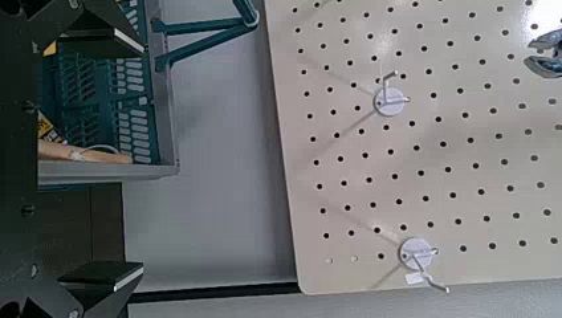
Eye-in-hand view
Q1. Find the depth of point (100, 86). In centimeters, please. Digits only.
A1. 35.7

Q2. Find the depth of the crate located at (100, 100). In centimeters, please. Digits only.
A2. 35.4

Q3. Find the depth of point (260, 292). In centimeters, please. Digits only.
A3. 35.2

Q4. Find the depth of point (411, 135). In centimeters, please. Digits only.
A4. 32.9

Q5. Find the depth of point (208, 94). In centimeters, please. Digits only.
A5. 41.8

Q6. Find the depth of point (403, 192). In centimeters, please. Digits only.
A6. 32.5

